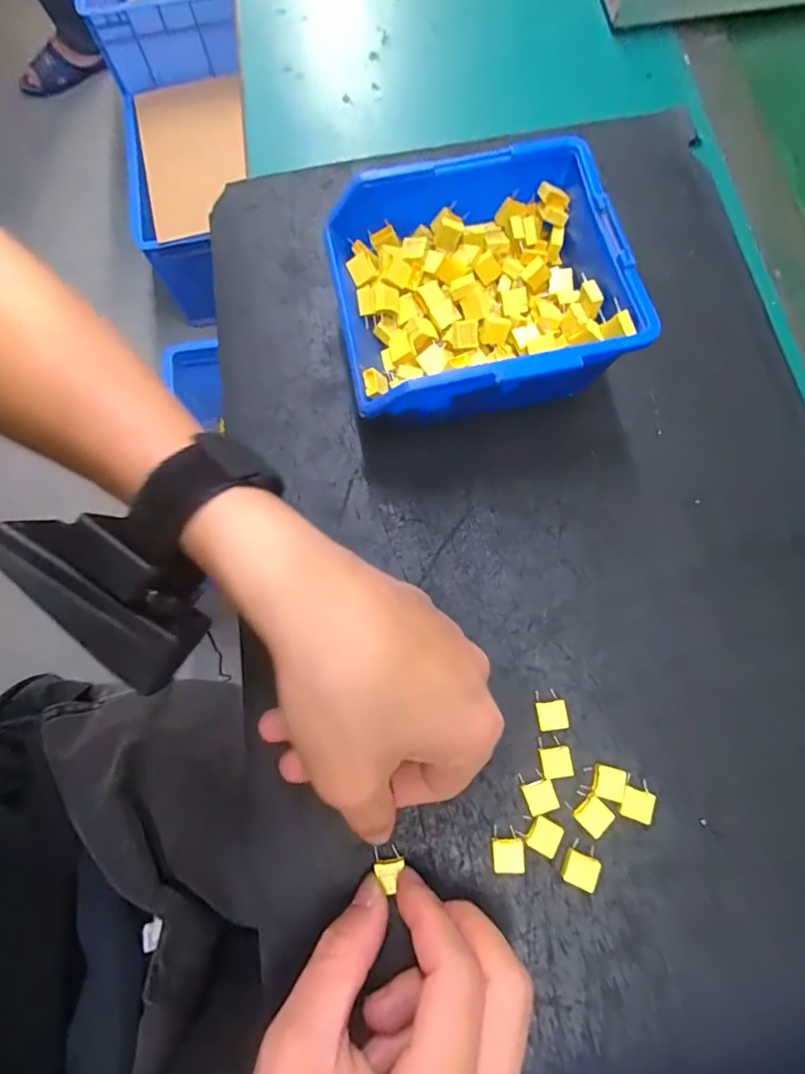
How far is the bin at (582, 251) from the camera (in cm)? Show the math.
Edges: (339, 318), (636, 261)
Real size ≈ 15.4 cm
Size in the image = √((636 − 339)² + (318 − 261)²) = 302 px
Focal length ≈ 530 px
Depth = focal length × real size ÷ size in the image = 530 × 15.4 ÷ 302 = 27.0 cm
